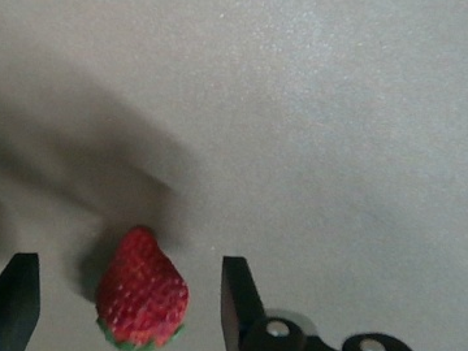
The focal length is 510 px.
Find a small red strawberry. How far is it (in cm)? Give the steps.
Position in the image: (141, 291)
Edges: (113, 259), (166, 342)
Apparent size = √((166 - 113)² + (342 - 259)²) = 98 px
Actual size ≈ 3.0 cm
Distance from the camera = focal length × actual size / apparent size = 510 × 3.0 / 98 = 15.6 cm
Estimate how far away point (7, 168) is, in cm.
16.2
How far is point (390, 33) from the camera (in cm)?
16.4
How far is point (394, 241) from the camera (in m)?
0.191
